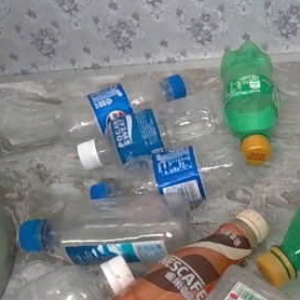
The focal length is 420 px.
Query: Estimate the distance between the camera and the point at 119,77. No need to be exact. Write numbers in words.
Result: sixty-one centimetres
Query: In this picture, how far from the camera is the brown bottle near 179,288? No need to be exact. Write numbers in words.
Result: thirty-two centimetres
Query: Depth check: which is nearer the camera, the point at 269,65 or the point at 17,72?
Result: the point at 269,65
